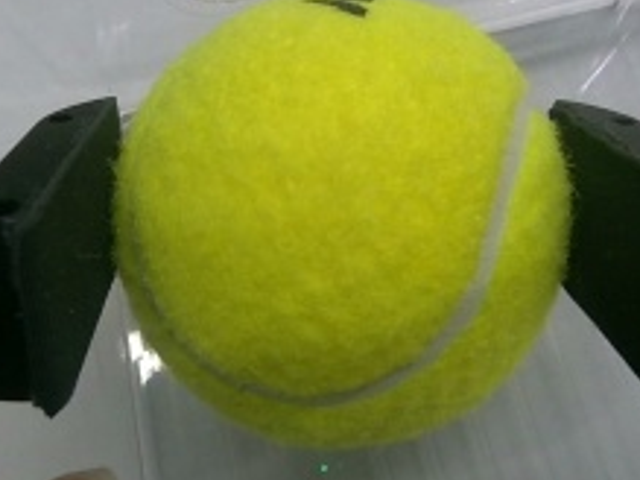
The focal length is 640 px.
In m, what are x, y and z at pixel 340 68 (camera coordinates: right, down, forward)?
(0.002, -0.017, 0.063)

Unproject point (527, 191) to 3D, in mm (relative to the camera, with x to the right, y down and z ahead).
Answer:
(22, -5, 70)

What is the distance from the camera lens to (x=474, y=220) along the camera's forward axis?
6.4 centimetres

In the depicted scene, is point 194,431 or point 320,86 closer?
point 320,86

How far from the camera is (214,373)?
71 mm

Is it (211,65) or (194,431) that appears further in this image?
(194,431)

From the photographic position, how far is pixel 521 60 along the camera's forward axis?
15.7cm

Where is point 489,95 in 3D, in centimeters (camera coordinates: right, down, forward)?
(1.8, -1.5, 6.8)

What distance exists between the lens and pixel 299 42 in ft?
0.213

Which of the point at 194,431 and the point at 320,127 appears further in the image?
the point at 194,431

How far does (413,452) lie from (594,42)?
0.353 feet

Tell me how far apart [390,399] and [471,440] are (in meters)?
0.070

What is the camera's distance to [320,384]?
0.067m

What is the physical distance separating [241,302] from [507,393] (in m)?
0.088

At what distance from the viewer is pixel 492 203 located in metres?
0.065

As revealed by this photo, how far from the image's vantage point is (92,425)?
0.135m

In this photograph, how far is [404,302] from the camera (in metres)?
0.063

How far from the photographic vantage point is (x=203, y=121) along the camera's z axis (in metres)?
0.065

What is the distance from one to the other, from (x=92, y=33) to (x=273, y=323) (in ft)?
0.449

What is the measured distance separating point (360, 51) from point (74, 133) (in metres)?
0.047

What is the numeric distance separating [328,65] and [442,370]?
34 mm
